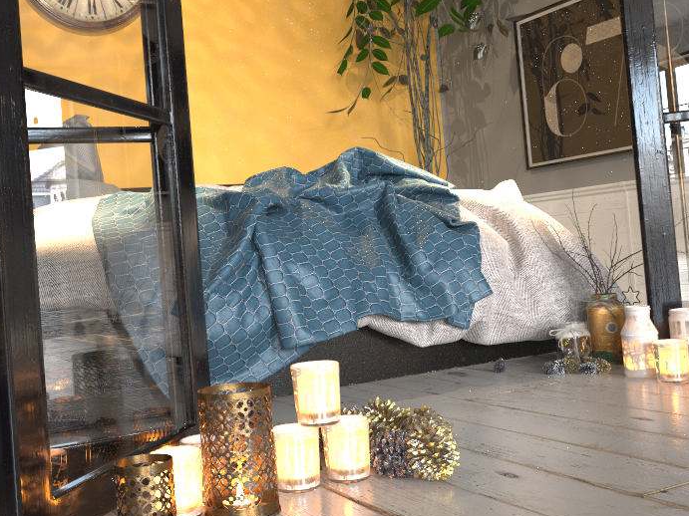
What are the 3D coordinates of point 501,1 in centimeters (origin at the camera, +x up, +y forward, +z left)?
(141, 484, -86)

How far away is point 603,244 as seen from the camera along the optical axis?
4362 millimetres

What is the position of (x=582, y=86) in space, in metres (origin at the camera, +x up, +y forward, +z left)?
(0.84, 4.36, -1.16)

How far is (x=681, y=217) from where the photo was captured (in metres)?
2.36

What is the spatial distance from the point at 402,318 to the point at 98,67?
1.24 m

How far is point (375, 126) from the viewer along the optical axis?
511 cm

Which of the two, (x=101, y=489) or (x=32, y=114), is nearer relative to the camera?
(x=32, y=114)

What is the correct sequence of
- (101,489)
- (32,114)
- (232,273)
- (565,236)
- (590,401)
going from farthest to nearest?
1. (565,236)
2. (232,273)
3. (590,401)
4. (101,489)
5. (32,114)

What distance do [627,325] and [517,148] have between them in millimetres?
2650

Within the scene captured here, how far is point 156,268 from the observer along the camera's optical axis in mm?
1563

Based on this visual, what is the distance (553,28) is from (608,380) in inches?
105

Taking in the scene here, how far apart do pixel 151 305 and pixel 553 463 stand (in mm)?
732

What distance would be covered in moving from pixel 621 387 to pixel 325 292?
757 mm

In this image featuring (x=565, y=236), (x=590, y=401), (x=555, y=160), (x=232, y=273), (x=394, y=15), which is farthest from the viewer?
(x=394, y=15)

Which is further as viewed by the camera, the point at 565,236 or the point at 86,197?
the point at 565,236

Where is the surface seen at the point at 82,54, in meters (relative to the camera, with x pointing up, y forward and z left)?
(0.32, 1.36, 0.41)

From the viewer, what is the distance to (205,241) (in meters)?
2.28

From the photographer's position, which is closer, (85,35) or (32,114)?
(32,114)

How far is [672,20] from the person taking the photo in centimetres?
235

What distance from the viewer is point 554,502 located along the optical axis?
129cm

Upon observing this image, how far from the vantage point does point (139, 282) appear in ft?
4.91

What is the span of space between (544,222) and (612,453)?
1.38m

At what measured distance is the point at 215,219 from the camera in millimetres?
2330
